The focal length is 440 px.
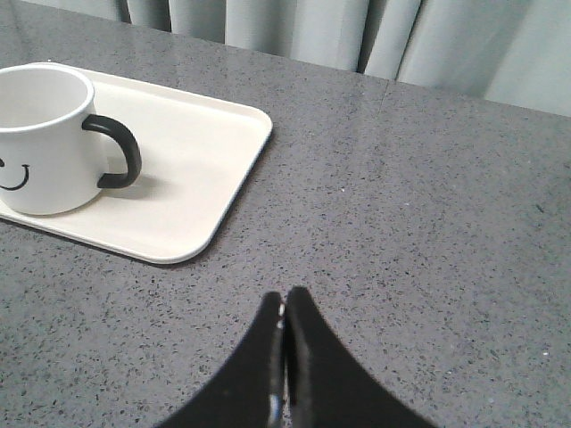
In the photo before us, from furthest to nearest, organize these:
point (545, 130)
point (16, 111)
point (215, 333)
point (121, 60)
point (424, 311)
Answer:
point (121, 60) > point (545, 130) > point (16, 111) > point (424, 311) > point (215, 333)

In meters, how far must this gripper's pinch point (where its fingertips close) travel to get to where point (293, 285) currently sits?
0.209

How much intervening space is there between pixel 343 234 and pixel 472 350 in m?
0.126

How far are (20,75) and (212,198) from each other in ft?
0.586

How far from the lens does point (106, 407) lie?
0.833ft

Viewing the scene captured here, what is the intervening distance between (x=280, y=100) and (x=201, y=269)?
10.09 inches

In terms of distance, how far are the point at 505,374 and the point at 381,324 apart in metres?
0.082

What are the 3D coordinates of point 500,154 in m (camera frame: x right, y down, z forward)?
(0.228, -0.051, 0.463)

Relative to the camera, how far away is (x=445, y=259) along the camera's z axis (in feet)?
1.159

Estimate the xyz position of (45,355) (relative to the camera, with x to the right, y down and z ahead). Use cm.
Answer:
(-14.6, 9.4, 27.4)

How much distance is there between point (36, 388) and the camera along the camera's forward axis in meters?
0.259

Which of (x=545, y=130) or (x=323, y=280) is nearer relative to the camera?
(x=323, y=280)

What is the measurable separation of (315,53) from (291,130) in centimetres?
17.3

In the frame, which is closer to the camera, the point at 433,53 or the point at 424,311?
the point at 424,311

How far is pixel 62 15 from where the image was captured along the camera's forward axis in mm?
636

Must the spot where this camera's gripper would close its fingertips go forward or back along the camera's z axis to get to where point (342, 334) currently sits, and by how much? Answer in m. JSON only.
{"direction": "forward", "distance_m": 0.181}

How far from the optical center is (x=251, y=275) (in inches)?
12.90

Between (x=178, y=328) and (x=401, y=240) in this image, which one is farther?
(x=401, y=240)

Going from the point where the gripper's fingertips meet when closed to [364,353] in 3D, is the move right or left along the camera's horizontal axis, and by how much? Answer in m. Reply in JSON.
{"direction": "right", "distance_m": 0.050}

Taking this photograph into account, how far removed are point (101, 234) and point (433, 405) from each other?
10.32 inches

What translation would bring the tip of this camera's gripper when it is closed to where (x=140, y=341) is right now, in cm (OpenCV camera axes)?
(-9.5, 5.6, 16.8)

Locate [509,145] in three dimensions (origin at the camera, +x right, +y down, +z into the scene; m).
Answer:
(0.244, -0.062, 0.476)

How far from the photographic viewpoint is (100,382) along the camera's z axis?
264 mm

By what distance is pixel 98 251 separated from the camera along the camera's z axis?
333 mm

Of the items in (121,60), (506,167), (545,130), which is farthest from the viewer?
(121,60)

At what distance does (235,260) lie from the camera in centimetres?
33.6

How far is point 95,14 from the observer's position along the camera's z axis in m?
0.644
